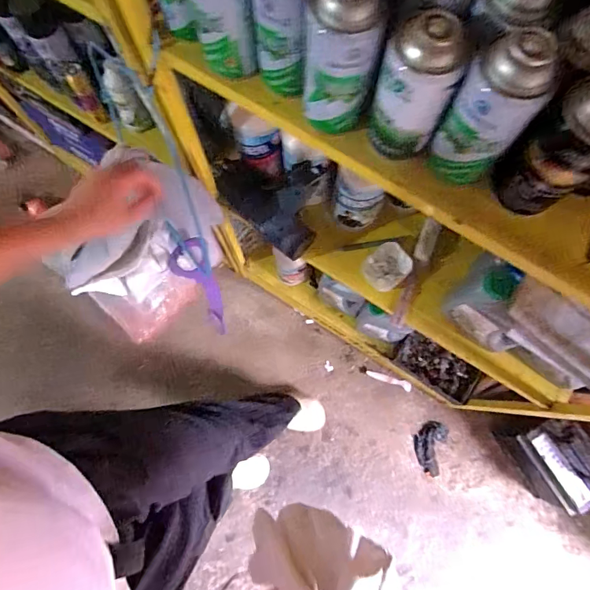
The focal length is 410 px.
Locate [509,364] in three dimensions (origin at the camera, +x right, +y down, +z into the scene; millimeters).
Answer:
(394, 128, 761)

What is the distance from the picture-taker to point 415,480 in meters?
1.240

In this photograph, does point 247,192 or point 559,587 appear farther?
point 559,587

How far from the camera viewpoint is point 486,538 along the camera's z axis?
1204 millimetres

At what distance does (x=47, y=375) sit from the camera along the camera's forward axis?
4.460 ft

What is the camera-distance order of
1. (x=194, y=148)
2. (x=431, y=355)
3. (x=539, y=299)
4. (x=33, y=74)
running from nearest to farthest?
(x=539, y=299)
(x=194, y=148)
(x=33, y=74)
(x=431, y=355)

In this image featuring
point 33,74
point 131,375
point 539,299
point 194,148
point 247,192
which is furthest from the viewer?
point 131,375

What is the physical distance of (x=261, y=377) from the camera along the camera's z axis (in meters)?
1.355

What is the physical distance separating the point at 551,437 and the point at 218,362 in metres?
0.992

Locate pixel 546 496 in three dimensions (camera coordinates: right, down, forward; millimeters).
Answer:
(718, 575, 1180)

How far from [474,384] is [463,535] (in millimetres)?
451

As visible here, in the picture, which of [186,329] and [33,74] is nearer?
[33,74]

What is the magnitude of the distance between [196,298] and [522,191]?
1.161 metres

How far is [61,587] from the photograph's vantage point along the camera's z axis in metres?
0.266

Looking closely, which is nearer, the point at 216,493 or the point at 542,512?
the point at 216,493

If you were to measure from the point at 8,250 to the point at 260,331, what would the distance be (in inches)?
39.82

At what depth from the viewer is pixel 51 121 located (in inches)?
48.71

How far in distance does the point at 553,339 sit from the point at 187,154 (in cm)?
61.3

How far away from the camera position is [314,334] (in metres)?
1.370

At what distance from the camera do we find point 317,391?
1319mm

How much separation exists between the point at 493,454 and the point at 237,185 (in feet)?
3.569

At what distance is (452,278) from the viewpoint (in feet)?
2.692

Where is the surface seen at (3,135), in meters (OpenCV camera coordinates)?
(-1.114, -0.610, 1.584)
